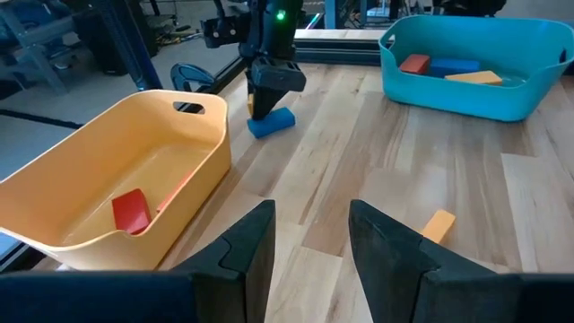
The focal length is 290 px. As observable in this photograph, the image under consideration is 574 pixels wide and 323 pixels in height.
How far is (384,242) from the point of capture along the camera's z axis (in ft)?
0.250

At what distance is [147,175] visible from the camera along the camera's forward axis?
0.350m

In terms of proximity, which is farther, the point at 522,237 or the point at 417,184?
the point at 417,184

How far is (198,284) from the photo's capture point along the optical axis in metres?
0.035

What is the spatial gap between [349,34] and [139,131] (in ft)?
1.555

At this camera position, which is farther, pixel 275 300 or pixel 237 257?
pixel 275 300

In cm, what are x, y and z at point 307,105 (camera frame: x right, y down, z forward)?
(2.8, -8.8, 43.8)

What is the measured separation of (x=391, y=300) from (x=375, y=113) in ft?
1.164

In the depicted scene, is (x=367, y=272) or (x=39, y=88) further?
(x=39, y=88)

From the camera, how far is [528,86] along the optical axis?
303 mm

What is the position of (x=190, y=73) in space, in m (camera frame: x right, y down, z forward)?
(-0.166, -0.154, 0.490)

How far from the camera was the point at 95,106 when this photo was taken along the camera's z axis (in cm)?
244.1

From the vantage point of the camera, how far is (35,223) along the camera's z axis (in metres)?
0.267

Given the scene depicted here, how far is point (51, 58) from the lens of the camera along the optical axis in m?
2.884

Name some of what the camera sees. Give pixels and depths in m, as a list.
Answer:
- table [309, 152]: 0.353 m

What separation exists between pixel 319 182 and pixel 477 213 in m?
0.150

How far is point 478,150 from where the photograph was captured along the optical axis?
32.2 cm

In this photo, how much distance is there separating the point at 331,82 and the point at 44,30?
331.6 centimetres
